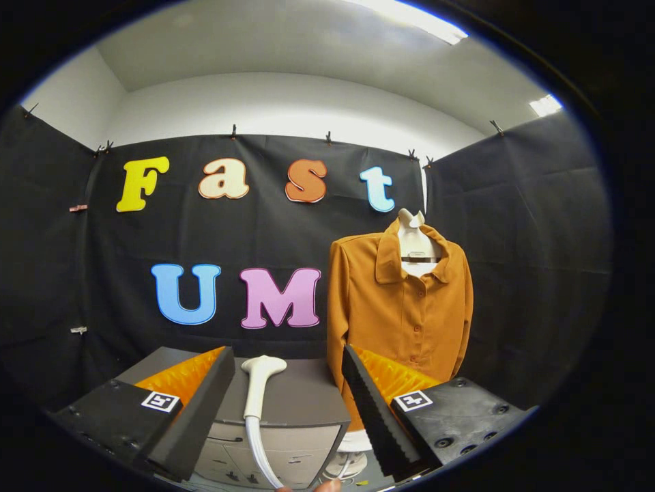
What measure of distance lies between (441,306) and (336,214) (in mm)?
708

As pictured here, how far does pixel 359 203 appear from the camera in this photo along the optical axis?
3.636 ft

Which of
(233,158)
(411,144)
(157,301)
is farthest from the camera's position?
(411,144)

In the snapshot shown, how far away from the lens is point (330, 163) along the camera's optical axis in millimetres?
1077

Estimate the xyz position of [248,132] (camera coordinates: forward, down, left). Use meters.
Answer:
(0.954, -0.671, 0.376)

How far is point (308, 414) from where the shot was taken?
0.317 m

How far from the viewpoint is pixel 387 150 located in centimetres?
122.0

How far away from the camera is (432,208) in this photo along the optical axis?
1.267 meters

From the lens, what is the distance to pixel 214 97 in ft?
2.968

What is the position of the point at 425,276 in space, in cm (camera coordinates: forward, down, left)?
(49.6, 7.9, -23.7)

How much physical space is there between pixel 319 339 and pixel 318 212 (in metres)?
0.691

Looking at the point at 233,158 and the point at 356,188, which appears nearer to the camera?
the point at 233,158

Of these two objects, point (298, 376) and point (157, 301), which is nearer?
point (298, 376)

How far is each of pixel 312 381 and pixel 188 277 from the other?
0.690 meters

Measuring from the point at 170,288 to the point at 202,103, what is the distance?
3.851 ft

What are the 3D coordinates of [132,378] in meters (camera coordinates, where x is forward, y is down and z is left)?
(0.278, 0.367, 0.449)

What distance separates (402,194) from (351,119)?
614 mm

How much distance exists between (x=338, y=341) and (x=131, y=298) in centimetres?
89.9

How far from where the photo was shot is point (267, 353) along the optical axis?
2.899 ft

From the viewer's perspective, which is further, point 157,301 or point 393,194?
point 393,194

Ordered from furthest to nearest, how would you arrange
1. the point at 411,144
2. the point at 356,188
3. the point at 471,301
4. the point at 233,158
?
the point at 411,144 > the point at 356,188 > the point at 233,158 > the point at 471,301

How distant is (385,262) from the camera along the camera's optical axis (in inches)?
18.87

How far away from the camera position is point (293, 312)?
947mm
